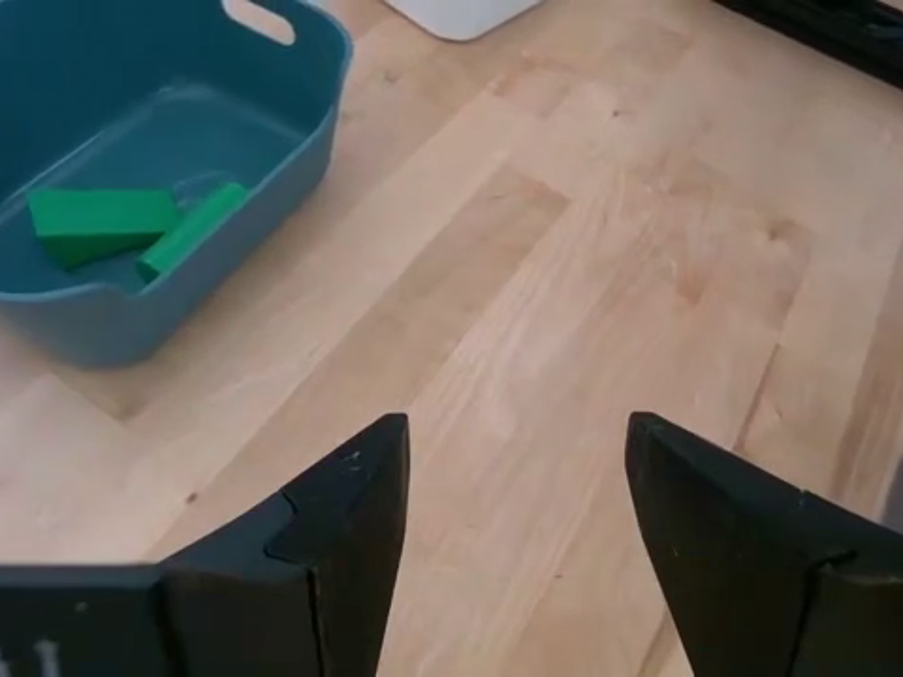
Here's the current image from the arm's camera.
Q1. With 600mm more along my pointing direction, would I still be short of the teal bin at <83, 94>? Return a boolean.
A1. false

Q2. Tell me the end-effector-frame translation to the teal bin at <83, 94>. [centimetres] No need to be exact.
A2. 21cm to the left, 7cm up, 24cm forward

